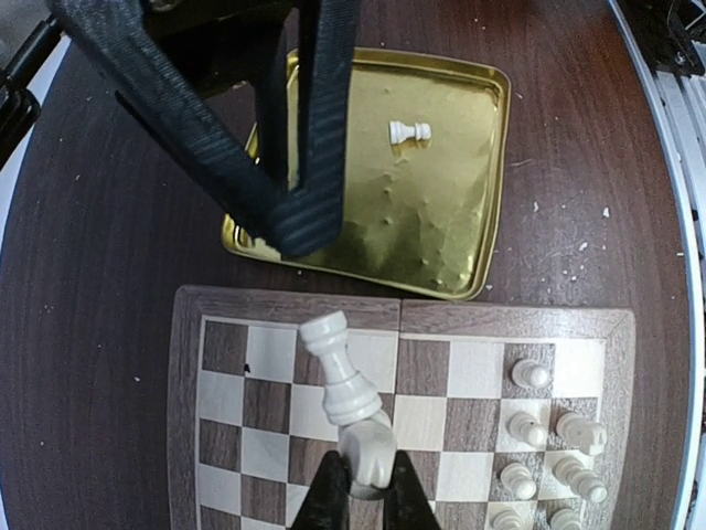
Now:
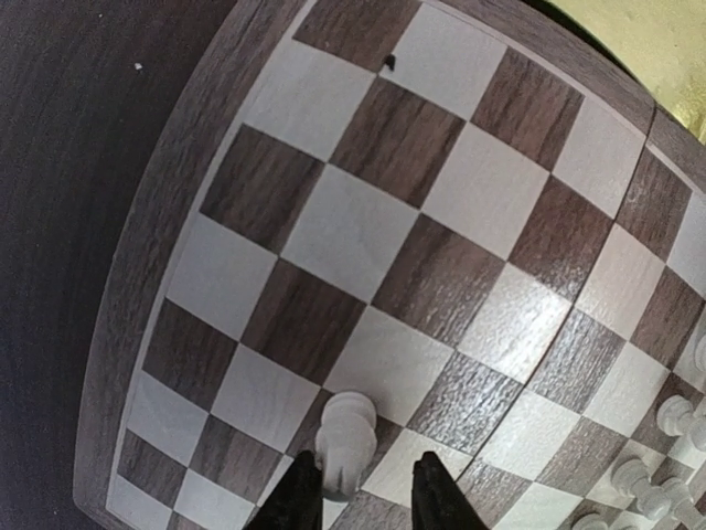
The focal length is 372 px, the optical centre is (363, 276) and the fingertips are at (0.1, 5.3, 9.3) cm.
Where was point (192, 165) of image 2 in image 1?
[187, 442]
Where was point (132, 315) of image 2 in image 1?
[188, 517]
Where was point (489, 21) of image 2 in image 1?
[282, 319]
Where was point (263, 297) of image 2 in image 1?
[242, 493]
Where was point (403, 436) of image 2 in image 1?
out of view
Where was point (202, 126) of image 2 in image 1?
[183, 423]
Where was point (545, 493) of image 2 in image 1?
out of view
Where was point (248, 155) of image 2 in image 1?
[209, 432]
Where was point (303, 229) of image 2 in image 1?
[245, 458]
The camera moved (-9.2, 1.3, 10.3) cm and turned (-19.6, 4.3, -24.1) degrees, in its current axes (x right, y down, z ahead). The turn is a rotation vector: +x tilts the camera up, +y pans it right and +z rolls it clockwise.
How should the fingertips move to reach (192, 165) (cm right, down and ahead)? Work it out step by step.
Match in image 1: (187, 442)
Lens distortion: too large to triangulate
Estimated depth ≈ 10.5 cm
Right of the camera ≈ -5.4 cm
Down from the camera ≈ -3.5 cm
From the fingertips = (right, down, depth) − fingertips = (-5.4, -3.5, 10.5) − (0.1, 5.3, 9.3) = (-5.5, -8.8, 1.2) cm
Between the fingers? no
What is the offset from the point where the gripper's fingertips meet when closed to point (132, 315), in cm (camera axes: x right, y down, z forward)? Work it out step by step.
Match in image 1: (188, 517)
Lens distortion: too large to triangulate
Estimated depth ≈ 11.2 cm
Right of the camera ≈ -8.0 cm
Down from the camera ≈ 1.4 cm
From the fingertips = (right, down, depth) − fingertips = (-8.0, 1.4, 11.2) − (0.1, 5.3, 9.3) = (-8.1, -3.9, 1.9) cm
Between the fingers? no
